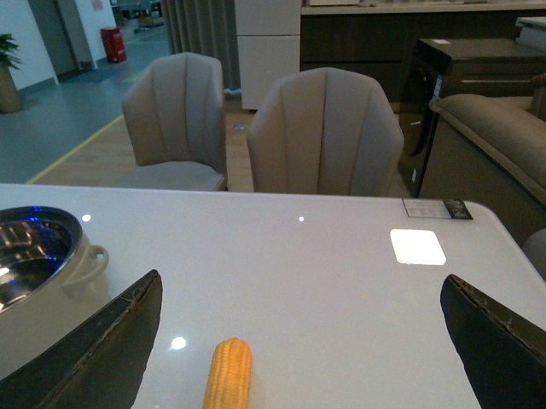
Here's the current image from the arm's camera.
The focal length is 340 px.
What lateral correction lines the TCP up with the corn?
Left: 0.057 m

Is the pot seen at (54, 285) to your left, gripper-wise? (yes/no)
Yes

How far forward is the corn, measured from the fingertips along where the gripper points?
0.145 m

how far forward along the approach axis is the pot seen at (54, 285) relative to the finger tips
0.213 m

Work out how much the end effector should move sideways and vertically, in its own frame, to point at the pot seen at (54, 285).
Left: 0.260 m / down: 0.201 m

